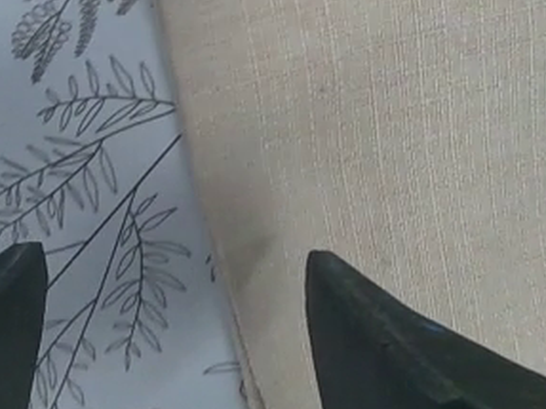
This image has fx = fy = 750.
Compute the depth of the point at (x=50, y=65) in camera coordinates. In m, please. 0.150 m
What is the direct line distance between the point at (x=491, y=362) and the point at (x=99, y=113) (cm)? 9.6 cm
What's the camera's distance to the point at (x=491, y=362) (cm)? 9.4 cm
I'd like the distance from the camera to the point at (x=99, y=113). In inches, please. 6.2 in
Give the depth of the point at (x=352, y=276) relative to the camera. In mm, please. 127 mm
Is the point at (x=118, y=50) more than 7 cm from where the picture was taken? yes
